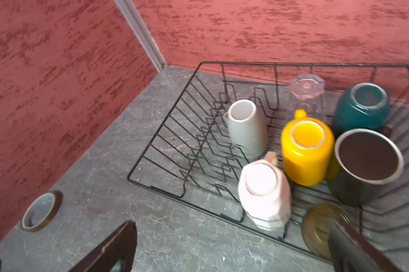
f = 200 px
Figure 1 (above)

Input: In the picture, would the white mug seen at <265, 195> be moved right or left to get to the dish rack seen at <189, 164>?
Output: left
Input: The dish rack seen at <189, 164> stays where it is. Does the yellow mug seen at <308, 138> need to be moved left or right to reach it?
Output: left
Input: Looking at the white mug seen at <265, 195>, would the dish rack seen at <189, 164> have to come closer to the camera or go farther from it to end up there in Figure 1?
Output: closer
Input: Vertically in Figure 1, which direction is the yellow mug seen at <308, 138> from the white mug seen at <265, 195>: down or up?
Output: up
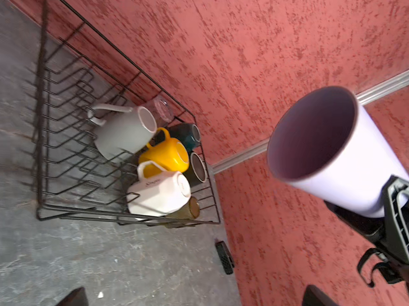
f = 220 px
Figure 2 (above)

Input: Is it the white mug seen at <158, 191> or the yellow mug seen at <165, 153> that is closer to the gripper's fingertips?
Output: the white mug
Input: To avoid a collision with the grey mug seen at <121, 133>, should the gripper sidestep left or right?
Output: right
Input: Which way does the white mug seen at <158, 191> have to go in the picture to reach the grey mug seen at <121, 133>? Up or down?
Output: up
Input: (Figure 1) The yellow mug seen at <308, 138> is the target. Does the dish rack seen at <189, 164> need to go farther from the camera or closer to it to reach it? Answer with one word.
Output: closer
